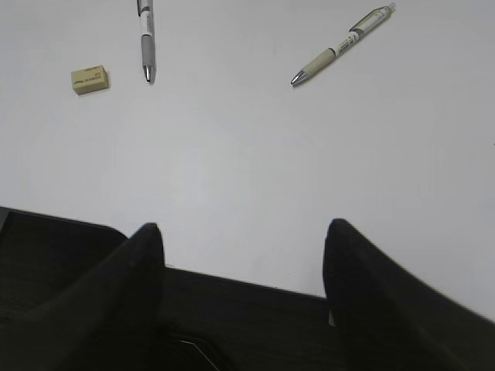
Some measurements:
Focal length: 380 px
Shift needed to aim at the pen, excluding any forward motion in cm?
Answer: 10.7 cm to the right, then 3.2 cm up.
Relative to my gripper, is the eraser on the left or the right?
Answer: Left.
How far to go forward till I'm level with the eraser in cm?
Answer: 28.6 cm.
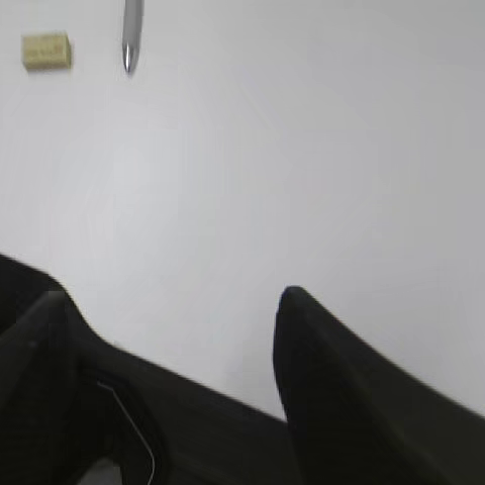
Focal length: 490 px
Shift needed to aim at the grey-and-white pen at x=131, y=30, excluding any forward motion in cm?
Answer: 2.5 cm to the left, then 5.1 cm up.
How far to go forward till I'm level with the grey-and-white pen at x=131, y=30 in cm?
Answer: 28.0 cm.
